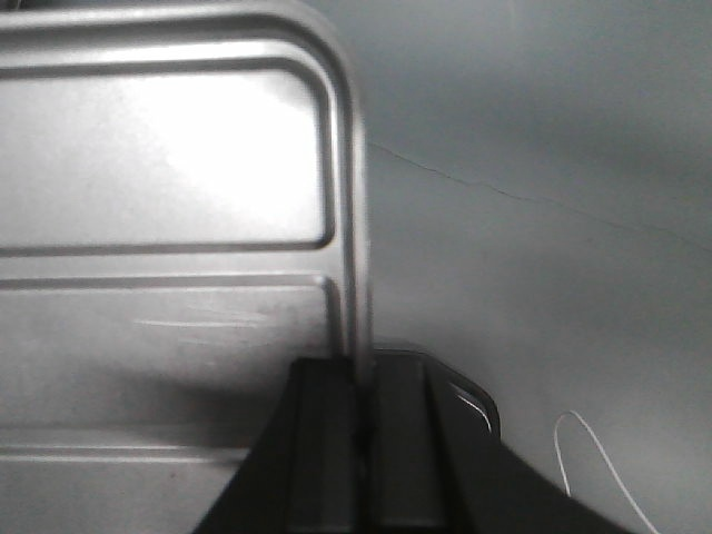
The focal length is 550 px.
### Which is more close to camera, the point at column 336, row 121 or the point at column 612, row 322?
The point at column 336, row 121

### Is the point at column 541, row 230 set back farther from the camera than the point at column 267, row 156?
Yes

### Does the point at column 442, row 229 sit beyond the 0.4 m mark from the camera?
Yes

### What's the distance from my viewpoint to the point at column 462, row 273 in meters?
About 0.999 m

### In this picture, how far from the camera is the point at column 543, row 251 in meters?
About 0.983 m

